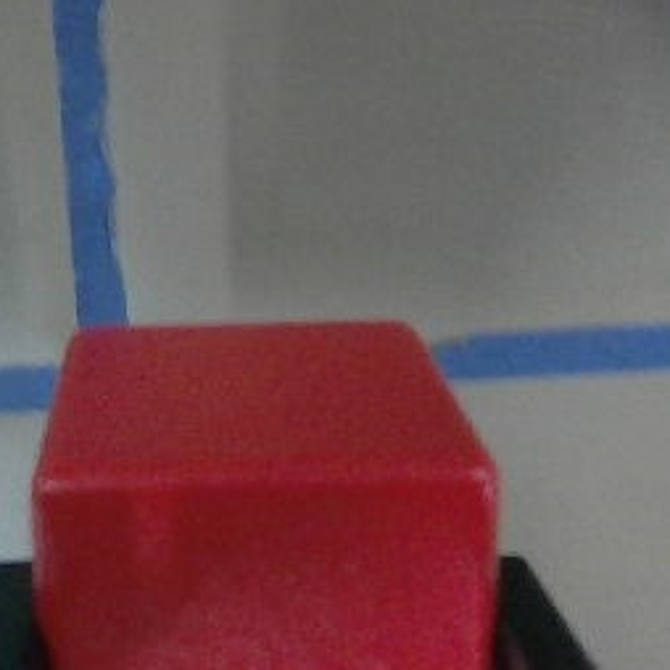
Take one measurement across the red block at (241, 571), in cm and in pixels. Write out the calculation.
Real size: about 5.0 cm
Opposite edges: (38, 571), (494, 571)
Apparent size = 494 - 38 = 456 px
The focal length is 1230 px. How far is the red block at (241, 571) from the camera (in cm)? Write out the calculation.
Distance from the camera = focal length * real size / apparent size = 1230 * 5.0 / 456 = 13.5 cm
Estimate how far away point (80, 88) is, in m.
0.228
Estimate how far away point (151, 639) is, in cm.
13.5
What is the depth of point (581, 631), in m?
0.251
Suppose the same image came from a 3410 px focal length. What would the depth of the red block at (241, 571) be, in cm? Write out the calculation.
Distance from the camera = focal length * real size / apparent size = 3410 * 5.0 / 456 = 37.4 cm
